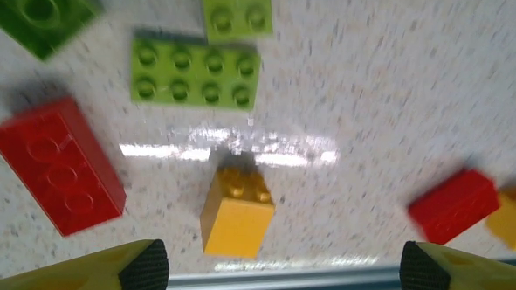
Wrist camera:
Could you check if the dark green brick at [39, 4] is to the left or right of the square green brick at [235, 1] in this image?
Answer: left
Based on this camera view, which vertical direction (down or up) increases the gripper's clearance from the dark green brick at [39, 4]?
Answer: down
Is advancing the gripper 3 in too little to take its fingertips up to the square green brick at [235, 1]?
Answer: yes
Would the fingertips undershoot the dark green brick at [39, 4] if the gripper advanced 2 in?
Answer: yes
